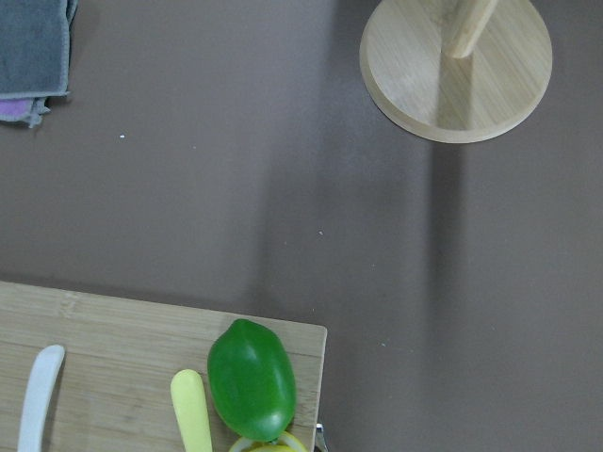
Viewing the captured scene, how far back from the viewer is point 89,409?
296 millimetres

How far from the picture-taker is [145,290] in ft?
1.076

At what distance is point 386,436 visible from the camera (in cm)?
29.4

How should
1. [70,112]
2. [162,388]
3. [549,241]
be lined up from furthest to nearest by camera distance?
[70,112] → [549,241] → [162,388]

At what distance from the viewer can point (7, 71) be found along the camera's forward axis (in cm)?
36.9

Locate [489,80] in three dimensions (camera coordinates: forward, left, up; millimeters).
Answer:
(337, -144, 112)

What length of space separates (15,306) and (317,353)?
0.728 feet

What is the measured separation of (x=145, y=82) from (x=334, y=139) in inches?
6.65

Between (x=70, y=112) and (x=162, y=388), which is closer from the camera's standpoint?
(x=162, y=388)

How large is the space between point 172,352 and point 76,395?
7.2cm

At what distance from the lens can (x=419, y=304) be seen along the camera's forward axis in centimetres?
31.3

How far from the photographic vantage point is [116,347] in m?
0.304

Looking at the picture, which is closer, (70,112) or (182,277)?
(182,277)

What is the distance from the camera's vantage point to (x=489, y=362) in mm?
301

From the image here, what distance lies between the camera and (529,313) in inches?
12.06

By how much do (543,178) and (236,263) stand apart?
24.0 cm

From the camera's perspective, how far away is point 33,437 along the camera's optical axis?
0.278 m

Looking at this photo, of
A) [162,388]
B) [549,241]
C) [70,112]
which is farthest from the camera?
[70,112]

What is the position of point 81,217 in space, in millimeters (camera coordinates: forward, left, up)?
(345, 175, 6)

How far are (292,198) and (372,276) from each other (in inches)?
3.35

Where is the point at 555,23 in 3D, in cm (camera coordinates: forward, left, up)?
(35.7, -20.8, 16.6)

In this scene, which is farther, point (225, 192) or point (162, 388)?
point (225, 192)

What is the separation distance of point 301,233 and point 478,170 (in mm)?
143
